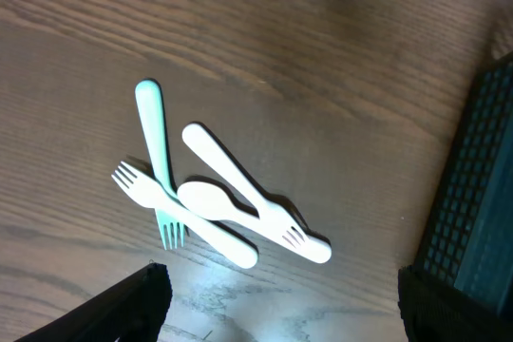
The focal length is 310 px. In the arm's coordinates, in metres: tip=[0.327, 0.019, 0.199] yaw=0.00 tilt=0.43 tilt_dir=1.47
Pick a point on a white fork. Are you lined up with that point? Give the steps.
White fork: pixel (188, 220)
Where the gripper would land: (269, 200)
Gap right in the image ≈ -0.076 m
Gap up in the image ≈ -0.021 m
Image right, in the arm's axes = (cos(yaw), sin(yaw)) = (cos(0.00), sin(0.00)) = (1.000, 0.000)
Image up, in the arm's axes = (-sin(yaw), cos(yaw)) = (0.000, 1.000)
Move = gap right × image right + gap up × image up = -0.076 × (1.000, 0.000) + (-0.021) × (0.000, 1.000) = (-0.076, -0.021) m
Goal = tip + move = (0.327, 0.019) + (-0.076, -0.021) = (0.251, -0.002) m
Length of the move = √((-0.076)² + (-0.021)²) = 0.079 m
Lined up (within 0.02 m)? 0.079 ≥ 0.02, so no
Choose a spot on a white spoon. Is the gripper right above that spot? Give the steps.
White spoon: pixel (207, 200)
Where the gripper would land: (269, 200)
Gap right in the image ≈ -0.058 m
Gap up in the image ≈ -0.001 m
Image right, in the arm's axes = (cos(yaw), sin(yaw)) = (cos(0.00), sin(0.00)) = (1.000, 0.000)
Image up, in the arm's axes = (-sin(yaw), cos(yaw)) = (0.000, 1.000)
Move = gap right × image right + gap up × image up = -0.058 × (1.000, 0.000) + (-0.001) × (0.000, 1.000) = (-0.058, -0.001) m
Goal = tip + move = (0.327, 0.019) + (-0.058, -0.001) = (0.269, 0.018) m
Length of the move = √((-0.058)² + (-0.001)²) = 0.058 m
Lined up (within 0.02 m)? 0.058 ≥ 0.02, so no
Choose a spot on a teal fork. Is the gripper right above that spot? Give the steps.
Teal fork: pixel (151, 133)
Where the gripper would land: (269, 200)
Gap right in the image ≈ -0.112 m
Gap up in the image ≈ 0.062 m
Image right, in the arm's axes = (cos(yaw), sin(yaw)) = (cos(0.00), sin(0.00)) = (1.000, 0.000)
Image up, in the arm's axes = (-sin(yaw), cos(yaw)) = (0.000, 1.000)
Move = gap right × image right + gap up × image up = -0.112 × (1.000, 0.000) + 0.062 × (0.000, 1.000) = (-0.112, 0.062) m
Goal = tip + move = (0.327, 0.019) + (-0.112, 0.062) = (0.215, 0.081) m
Length of the move = √((-0.112)² + 0.062²) = 0.128 m
Lined up (within 0.02 m)? 0.128 ≥ 0.02, so no
